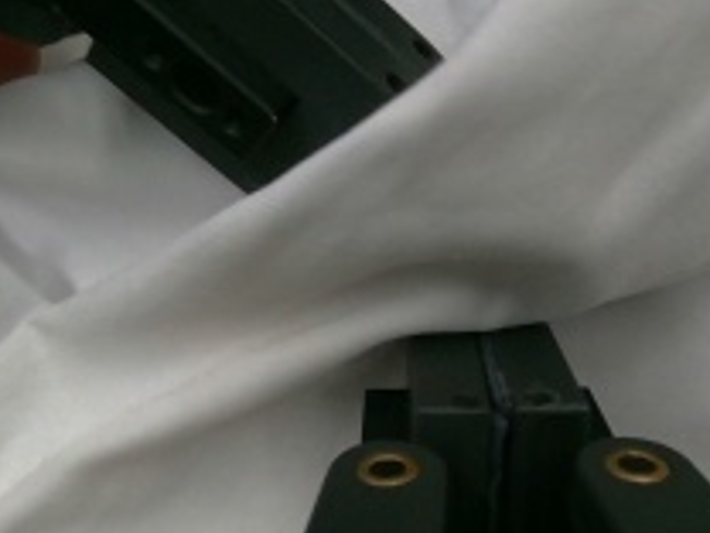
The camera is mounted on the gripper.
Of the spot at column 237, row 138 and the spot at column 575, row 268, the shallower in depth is the spot at column 575, row 268.
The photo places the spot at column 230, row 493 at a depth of 116 millimetres.
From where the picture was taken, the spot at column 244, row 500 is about 117 millimetres away.
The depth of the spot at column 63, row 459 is 108 millimetres.
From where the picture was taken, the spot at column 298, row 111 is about 125 millimetres away.
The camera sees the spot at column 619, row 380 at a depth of 124 millimetres.
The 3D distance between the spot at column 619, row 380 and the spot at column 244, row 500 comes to 66 millimetres.
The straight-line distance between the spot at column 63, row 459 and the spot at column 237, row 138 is 59 millimetres.
